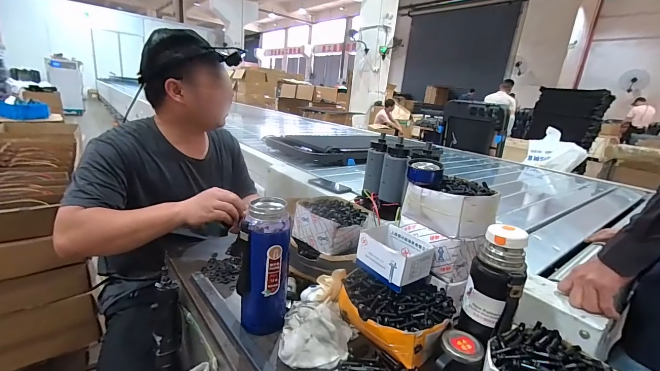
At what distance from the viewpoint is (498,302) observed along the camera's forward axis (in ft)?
1.525

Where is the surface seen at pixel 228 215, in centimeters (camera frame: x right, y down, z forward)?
(-25.0, 7.5, 77.3)

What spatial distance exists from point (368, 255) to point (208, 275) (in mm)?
352

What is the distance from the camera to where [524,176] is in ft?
7.134

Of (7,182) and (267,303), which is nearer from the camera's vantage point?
(267,303)

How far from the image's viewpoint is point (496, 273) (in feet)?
1.537

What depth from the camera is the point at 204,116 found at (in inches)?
37.62

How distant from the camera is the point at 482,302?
0.482m

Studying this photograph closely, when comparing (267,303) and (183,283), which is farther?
(183,283)

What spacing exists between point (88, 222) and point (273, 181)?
74.9 centimetres

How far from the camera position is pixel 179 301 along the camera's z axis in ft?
2.145

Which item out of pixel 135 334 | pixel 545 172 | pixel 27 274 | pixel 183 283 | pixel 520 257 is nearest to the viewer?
pixel 520 257

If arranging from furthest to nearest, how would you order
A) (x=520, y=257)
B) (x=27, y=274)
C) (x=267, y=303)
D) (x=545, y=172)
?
(x=545, y=172) > (x=27, y=274) > (x=267, y=303) > (x=520, y=257)

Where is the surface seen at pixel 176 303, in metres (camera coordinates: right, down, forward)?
(-0.319, 0.246, 0.650)

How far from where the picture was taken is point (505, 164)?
220.8 cm

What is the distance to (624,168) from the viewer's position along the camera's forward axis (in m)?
2.061

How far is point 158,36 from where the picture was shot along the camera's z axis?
2.892 ft

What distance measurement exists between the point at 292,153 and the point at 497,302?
1.230m

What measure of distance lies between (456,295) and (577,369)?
185 mm

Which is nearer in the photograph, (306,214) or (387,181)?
(306,214)

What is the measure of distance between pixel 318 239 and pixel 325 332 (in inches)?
8.20

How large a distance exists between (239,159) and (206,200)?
0.416m

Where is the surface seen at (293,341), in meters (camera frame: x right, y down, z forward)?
(-0.057, 0.242, 0.484)
